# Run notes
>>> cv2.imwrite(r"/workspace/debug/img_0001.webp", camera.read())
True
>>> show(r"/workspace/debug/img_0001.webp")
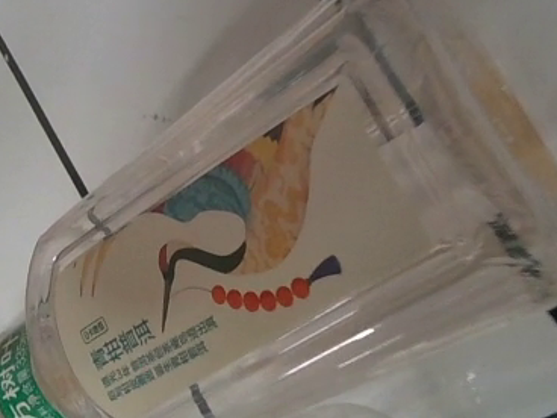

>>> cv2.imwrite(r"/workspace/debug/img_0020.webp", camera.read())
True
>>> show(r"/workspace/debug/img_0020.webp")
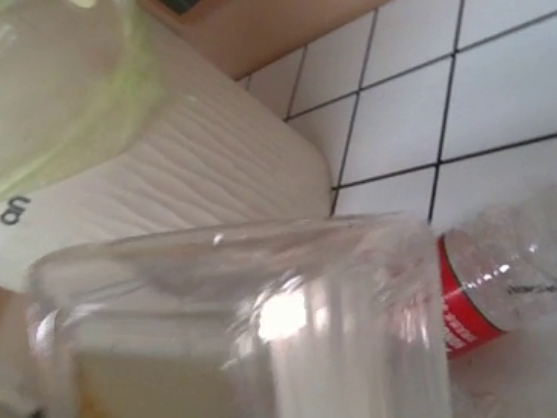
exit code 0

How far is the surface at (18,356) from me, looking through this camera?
773 mm
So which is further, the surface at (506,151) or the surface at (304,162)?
the surface at (304,162)
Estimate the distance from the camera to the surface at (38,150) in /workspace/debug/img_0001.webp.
201 mm
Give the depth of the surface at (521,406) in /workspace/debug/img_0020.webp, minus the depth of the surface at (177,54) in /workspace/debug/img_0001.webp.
150 mm
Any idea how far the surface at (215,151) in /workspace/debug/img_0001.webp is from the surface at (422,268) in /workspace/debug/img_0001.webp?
37 mm
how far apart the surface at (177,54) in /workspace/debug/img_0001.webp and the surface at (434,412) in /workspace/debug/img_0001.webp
116 mm
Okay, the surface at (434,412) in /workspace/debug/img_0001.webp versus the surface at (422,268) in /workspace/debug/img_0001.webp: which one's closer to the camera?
the surface at (422,268) in /workspace/debug/img_0001.webp
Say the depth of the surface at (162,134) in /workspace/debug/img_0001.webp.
174 mm
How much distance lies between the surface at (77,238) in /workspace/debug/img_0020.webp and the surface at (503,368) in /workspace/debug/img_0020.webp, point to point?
267 mm
